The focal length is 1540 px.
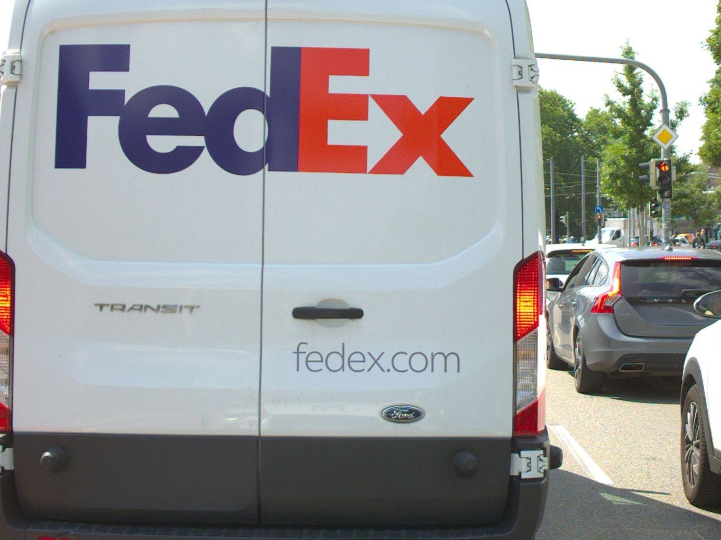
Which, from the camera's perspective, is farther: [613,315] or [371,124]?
[613,315]

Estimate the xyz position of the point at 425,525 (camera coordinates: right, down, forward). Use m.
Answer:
(0.21, 0.83, 5.07)

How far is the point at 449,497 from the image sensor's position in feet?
16.8

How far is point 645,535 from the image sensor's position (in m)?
8.06

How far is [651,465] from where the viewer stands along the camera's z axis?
1064 cm

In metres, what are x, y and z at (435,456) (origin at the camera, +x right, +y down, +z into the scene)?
(0.25, 0.61, 5.13)

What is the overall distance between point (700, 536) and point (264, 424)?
3.77 m

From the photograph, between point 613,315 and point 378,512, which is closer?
point 378,512

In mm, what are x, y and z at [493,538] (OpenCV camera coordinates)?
(434, 873, 5042)

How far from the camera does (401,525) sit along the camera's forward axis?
5.12 m

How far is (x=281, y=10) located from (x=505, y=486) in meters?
1.76

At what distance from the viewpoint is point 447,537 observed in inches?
201

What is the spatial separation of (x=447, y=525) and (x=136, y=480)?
1042 mm

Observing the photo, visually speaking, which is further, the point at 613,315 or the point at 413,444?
the point at 613,315

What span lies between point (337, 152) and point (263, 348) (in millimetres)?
701

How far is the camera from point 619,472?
10274 millimetres

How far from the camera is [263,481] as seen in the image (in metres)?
5.14

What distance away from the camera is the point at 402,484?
5.07 metres

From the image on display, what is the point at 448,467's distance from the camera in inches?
202

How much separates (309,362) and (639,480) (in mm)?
5259

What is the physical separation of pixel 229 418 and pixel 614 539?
345 cm
